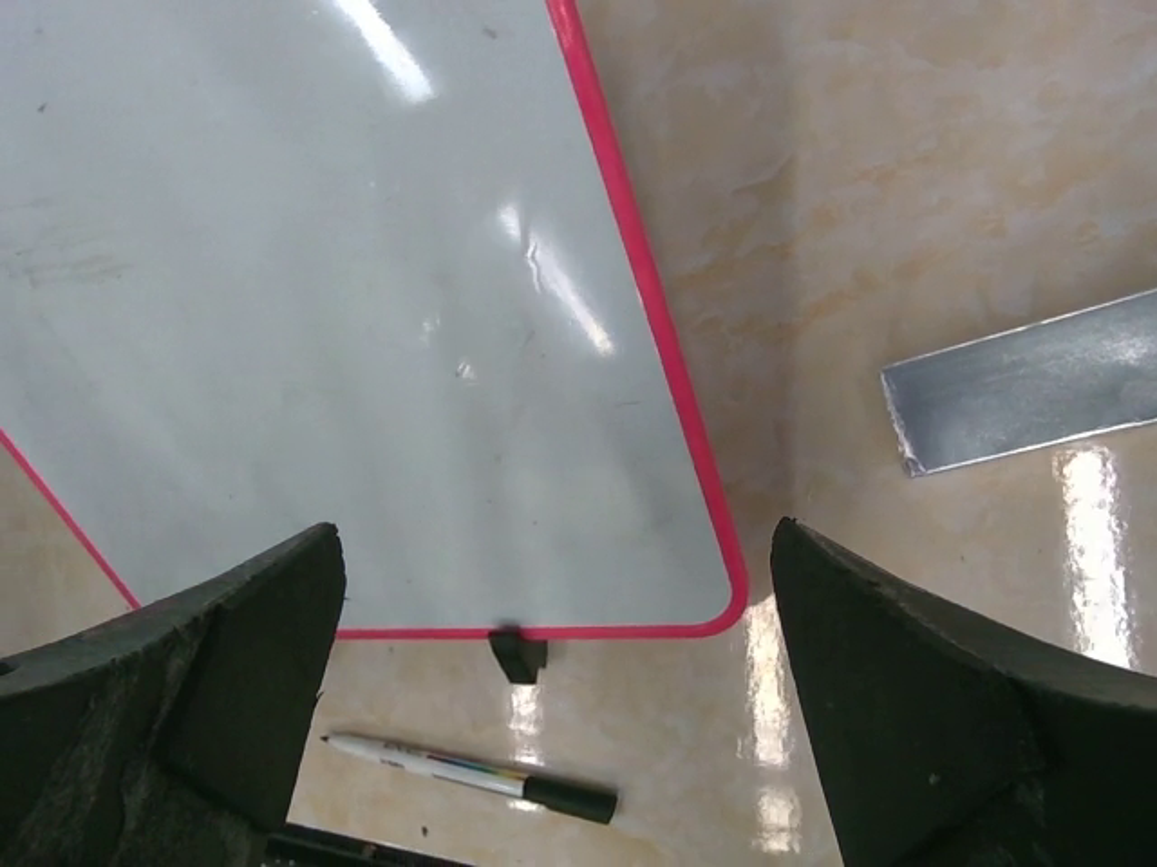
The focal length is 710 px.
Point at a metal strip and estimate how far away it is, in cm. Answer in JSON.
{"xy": [1067, 378], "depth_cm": 20.8}
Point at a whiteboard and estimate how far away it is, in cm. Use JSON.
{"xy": [328, 270], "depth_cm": 23.3}
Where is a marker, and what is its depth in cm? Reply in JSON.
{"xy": [572, 799], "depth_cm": 30.8}
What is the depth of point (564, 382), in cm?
22.7
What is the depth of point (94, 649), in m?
0.08
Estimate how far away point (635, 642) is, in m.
0.31
